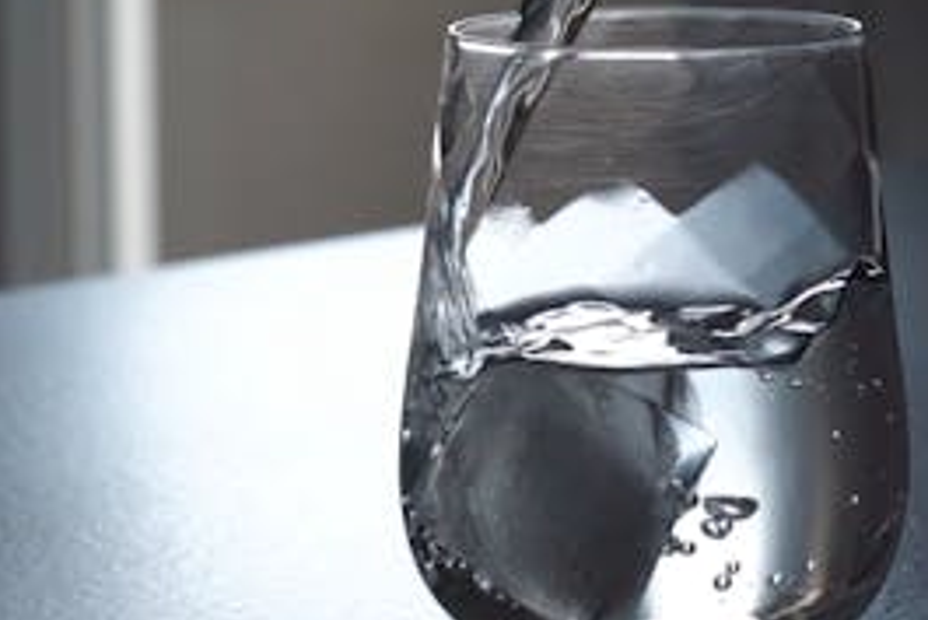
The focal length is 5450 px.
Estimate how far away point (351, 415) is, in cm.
114.4
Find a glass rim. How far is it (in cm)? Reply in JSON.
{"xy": [667, 50], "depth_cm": 89.5}
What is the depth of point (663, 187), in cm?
87.8
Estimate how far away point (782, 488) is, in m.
0.871
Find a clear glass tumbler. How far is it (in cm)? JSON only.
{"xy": [660, 352], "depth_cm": 87.4}
